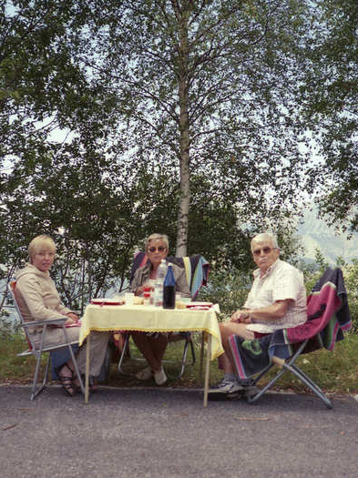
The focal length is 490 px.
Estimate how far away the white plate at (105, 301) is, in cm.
421.9
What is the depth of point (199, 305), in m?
4.211
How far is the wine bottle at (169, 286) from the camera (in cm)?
390.0
